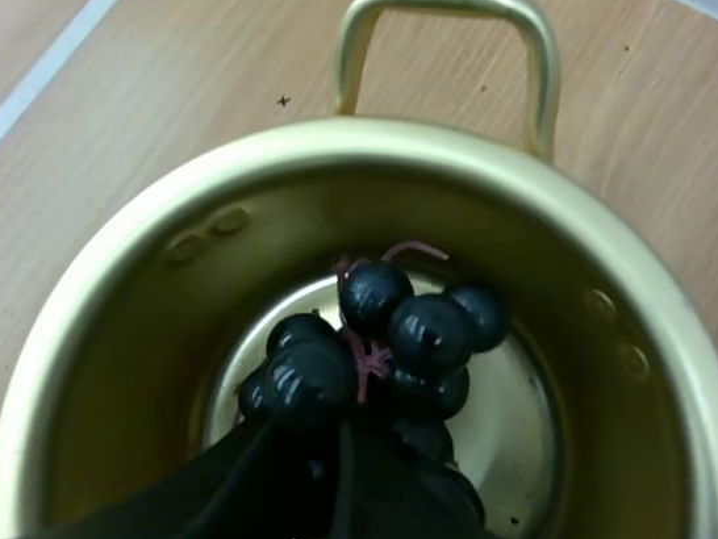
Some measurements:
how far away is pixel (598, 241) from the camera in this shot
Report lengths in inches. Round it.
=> 4
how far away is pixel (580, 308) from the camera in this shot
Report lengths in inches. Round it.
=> 5
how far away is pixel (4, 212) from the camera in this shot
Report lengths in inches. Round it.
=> 9
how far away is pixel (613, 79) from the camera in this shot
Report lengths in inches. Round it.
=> 8
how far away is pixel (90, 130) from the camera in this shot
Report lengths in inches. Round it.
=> 9
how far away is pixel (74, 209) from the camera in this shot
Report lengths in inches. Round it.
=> 9
